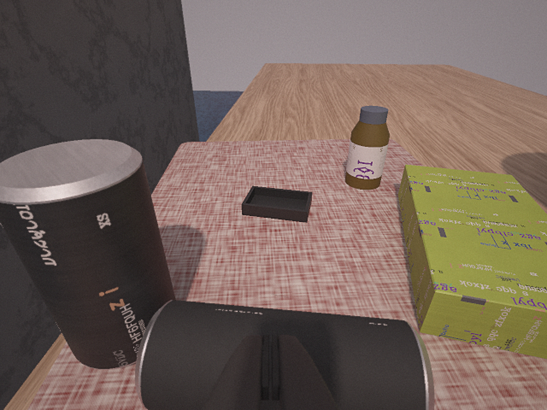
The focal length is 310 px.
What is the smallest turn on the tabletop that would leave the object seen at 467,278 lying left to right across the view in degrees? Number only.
75
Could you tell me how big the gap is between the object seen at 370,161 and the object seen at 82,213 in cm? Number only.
24.8
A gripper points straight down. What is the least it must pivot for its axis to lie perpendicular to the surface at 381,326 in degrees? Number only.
20
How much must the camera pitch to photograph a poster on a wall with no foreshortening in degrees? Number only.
31
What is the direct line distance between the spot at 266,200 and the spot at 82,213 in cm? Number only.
23.0
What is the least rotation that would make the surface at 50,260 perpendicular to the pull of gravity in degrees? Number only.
90
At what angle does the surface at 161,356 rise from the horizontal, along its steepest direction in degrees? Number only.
37
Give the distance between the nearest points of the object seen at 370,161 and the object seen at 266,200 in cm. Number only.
6.4
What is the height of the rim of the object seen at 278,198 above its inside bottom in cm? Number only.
1.0
